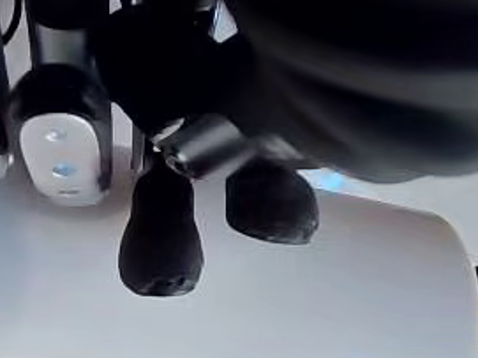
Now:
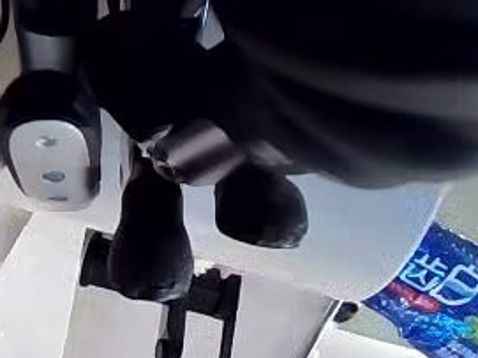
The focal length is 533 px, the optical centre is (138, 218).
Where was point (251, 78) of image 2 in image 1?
on the gripper
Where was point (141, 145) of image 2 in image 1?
on the gripper
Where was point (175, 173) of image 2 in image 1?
on the gripper
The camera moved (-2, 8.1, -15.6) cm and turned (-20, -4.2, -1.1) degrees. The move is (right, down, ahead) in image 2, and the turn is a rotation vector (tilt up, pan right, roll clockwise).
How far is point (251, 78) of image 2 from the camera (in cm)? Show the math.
Same point in image 1: it moves with the camera, so can't triangulate
Depth by eye ≈ 7.0 cm
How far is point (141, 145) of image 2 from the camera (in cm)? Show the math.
Same point in image 1: it moves with the camera, so can't triangulate
Depth by eye ≈ 8.9 cm
